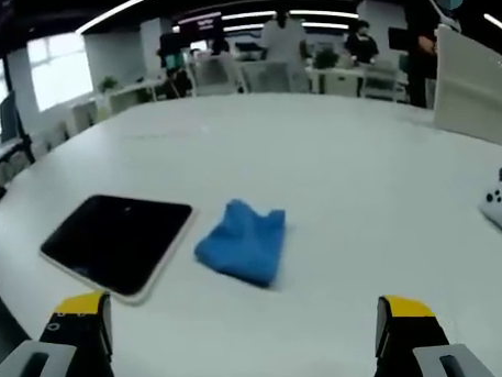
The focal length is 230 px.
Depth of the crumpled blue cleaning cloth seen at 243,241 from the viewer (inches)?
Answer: 9.5 in
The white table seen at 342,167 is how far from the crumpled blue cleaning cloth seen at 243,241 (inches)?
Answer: 10.0 in
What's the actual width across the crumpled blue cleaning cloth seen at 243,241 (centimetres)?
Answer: 8.2 cm
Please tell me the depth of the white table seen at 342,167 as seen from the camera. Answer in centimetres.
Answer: 38.5 cm
